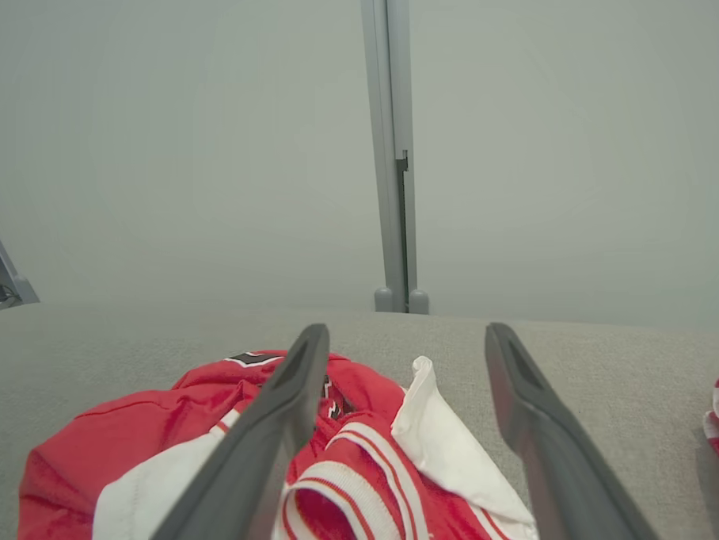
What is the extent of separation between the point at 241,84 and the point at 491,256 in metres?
0.53

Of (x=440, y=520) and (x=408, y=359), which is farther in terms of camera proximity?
(x=408, y=359)

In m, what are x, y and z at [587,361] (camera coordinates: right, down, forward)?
(0.212, 0.084, 0.338)

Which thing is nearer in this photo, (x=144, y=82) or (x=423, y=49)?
(x=423, y=49)

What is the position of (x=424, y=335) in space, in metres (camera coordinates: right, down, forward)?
(0.067, 0.068, 0.403)

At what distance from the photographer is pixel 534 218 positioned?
0.65 metres

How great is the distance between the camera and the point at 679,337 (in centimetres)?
36.7

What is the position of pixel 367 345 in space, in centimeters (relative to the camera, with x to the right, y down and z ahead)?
(0.8, 7.6, 39.1)

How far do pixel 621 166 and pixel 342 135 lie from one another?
45.7 centimetres

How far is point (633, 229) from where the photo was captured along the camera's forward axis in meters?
0.61

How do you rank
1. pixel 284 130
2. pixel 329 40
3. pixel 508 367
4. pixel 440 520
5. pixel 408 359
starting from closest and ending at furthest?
pixel 508 367 < pixel 440 520 < pixel 408 359 < pixel 329 40 < pixel 284 130

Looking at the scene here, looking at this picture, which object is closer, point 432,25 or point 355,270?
point 432,25

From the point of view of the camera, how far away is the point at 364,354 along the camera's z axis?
1.233 ft

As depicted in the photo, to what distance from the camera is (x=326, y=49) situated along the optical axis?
2.136ft

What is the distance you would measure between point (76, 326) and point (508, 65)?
2.233 ft

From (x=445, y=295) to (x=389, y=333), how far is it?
382 millimetres

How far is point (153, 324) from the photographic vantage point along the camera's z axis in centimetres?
49.0

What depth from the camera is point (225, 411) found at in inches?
9.51

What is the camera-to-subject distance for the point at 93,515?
20.0cm

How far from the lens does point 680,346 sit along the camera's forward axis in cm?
34.9

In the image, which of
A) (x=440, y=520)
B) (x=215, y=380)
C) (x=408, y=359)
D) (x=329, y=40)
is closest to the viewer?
(x=440, y=520)

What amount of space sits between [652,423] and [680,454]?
3.0cm

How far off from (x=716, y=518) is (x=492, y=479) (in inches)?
5.31
